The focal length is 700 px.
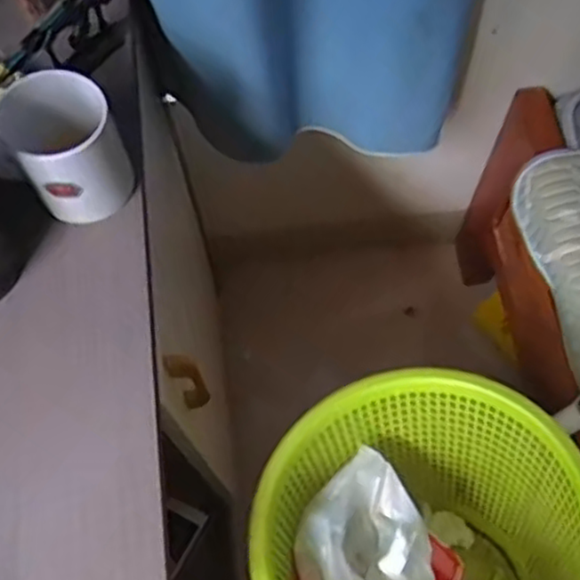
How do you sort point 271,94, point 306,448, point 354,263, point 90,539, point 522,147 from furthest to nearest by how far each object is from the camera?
point 354,263 > point 522,147 > point 271,94 > point 306,448 > point 90,539

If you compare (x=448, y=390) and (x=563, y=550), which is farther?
(x=563, y=550)

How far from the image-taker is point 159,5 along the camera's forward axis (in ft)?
2.423

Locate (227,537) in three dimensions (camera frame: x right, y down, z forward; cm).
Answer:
(-8.0, 32.6, 93.5)

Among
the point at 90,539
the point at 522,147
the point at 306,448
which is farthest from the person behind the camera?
the point at 522,147

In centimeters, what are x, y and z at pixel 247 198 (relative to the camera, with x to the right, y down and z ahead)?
(-8.1, -18.3, 142.7)

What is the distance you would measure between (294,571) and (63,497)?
226 mm

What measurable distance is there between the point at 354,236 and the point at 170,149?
21.07 inches

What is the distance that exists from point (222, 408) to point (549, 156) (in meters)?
0.708

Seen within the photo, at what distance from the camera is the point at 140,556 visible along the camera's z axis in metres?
0.515

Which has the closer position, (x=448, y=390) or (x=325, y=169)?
(x=448, y=390)

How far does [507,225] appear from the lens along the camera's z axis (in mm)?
1163

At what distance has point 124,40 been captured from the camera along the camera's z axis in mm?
709

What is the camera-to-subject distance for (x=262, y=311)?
166.6cm

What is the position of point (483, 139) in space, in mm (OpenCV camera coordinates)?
(338, -264, 1190)

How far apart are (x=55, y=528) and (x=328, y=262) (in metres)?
1.040

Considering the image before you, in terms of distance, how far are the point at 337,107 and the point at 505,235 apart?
1.430 feet

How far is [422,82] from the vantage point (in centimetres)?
83.8

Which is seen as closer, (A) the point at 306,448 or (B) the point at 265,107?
(A) the point at 306,448

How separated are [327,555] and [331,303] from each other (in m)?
0.974

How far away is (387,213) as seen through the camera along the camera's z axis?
138.9 centimetres

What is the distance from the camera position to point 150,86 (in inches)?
38.02

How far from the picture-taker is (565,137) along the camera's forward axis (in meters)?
1.076
